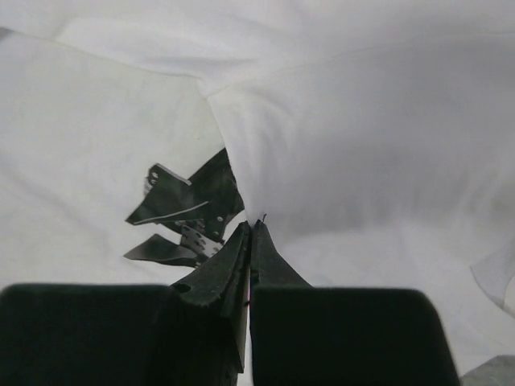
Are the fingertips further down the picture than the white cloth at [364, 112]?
Yes.
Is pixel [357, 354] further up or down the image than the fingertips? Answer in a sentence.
Pixel [357, 354] is further down in the image.
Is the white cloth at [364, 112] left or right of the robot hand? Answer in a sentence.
In the photo, the white cloth at [364, 112] is found to the right of the gripper.
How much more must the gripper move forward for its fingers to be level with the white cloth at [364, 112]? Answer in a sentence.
To be level with the white cloth at [364, 112], the gripper must still advance 53 millimetres.
